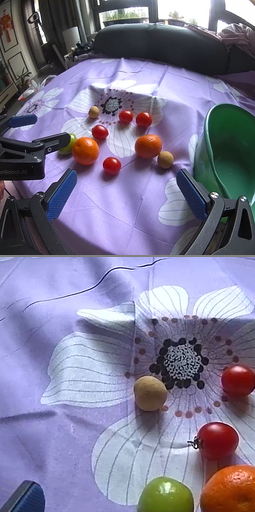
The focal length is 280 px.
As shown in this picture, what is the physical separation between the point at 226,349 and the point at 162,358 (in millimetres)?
60

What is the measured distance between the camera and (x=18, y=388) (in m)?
0.235

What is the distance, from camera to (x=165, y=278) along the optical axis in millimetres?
346

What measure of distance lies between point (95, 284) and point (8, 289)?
13.9 centimetres

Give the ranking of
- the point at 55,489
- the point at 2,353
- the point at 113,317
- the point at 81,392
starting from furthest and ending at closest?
the point at 2,353, the point at 113,317, the point at 81,392, the point at 55,489

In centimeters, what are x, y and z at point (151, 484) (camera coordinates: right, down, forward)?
(1.3, 5.8, 15.3)

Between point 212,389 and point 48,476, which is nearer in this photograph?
point 48,476

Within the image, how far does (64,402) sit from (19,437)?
0.142 ft

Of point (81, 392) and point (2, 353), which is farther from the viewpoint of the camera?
point (2, 353)

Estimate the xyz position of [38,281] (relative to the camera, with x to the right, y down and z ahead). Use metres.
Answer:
(-0.134, -0.152, 0.377)

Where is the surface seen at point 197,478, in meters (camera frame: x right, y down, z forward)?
(0.048, 0.065, 0.178)

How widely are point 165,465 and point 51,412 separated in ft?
0.291

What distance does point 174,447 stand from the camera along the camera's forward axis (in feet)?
0.649

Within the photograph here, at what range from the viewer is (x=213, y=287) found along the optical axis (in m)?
0.309

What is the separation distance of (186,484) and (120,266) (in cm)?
29.6

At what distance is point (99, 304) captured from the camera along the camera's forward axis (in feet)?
1.045

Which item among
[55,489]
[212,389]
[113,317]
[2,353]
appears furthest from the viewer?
[2,353]

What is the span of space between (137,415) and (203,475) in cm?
6.9

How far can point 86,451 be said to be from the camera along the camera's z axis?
178mm

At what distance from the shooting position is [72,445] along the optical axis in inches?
7.01

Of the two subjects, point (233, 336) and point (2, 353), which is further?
point (2, 353)

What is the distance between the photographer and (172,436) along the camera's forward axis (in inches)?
8.04

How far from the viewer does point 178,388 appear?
230mm
